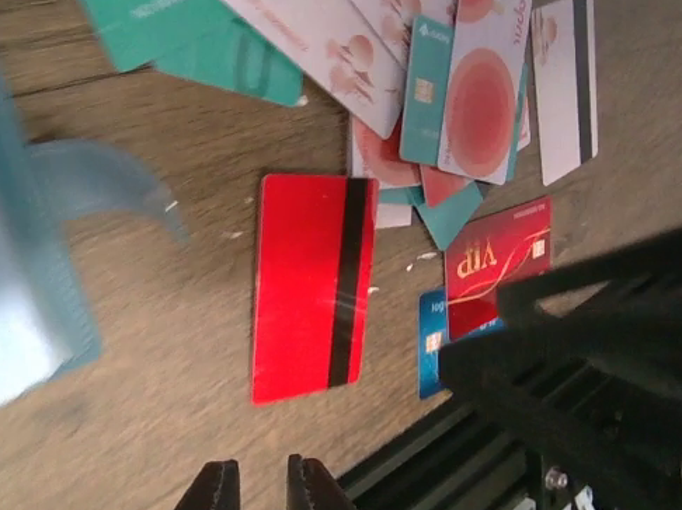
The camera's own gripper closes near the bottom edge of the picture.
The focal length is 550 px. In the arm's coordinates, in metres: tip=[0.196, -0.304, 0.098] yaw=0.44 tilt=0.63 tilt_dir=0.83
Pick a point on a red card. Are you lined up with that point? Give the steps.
Red card: pixel (312, 289)
Going straight down, the gripper lands at: (98, 355)
Gap right in the image ≈ 0.082 m
Gap up in the image ≈ 0.011 m
Image right, in the arm's axes = (cos(yaw), sin(yaw)) = (cos(0.44), sin(0.44)) = (0.905, 0.426)
Image up, in the arm's axes = (-sin(yaw), cos(yaw)) = (-0.426, 0.905)
Move = gap right * image right + gap up * image up = 0.082 * (0.905, 0.426) + 0.011 * (-0.426, 0.905) = (0.070, 0.045) m
Goal = tip + move = (0.196, -0.304) + (0.070, 0.045) = (0.266, -0.259) m
Length of the move = sqrt(0.070^2 + 0.045^2) = 0.083 m
Lined up (within 0.02 m)? 0.083 >= 0.02, so no
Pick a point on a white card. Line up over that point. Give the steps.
White card: pixel (564, 84)
Going straight down, the gripper lands at: (98, 355)
Gap right in the image ≈ 0.244 m
Gap up in the image ≈ 0.098 m
Image right, in the arm's axes = (cos(yaw), sin(yaw)) = (cos(0.44), sin(0.44)) = (0.905, 0.426)
Image up, in the arm's axes = (-sin(yaw), cos(yaw)) = (-0.426, 0.905)
Move = gap right * image right + gap up * image up = 0.244 * (0.905, 0.426) + 0.098 * (-0.426, 0.905) = (0.179, 0.193) m
Goal = tip + move = (0.196, -0.304) + (0.179, 0.193) = (0.375, -0.111) m
Length of the move = sqrt(0.179^2 + 0.193^2) = 0.263 m
Lined up before the move (within 0.02 m)? 0.263 >= 0.02, so no
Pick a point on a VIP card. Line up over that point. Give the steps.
VIP card: pixel (494, 266)
Going straight down, the gripper lands at: (98, 355)
Gap right in the image ≈ 0.198 m
Gap up in the image ≈ 0.008 m
Image right, in the arm's axes = (cos(yaw), sin(yaw)) = (cos(0.44), sin(0.44)) = (0.905, 0.426)
Image up, in the arm's axes = (-sin(yaw), cos(yaw)) = (-0.426, 0.905)
Move = gap right * image right + gap up * image up = 0.198 * (0.905, 0.426) + 0.008 * (-0.426, 0.905) = (0.176, 0.092) m
Goal = tip + move = (0.196, -0.304) + (0.176, 0.092) = (0.372, -0.212) m
Length of the move = sqrt(0.176^2 + 0.092^2) = 0.199 m
Lined up before the move (within 0.02 m)? 0.199 >= 0.02, so no
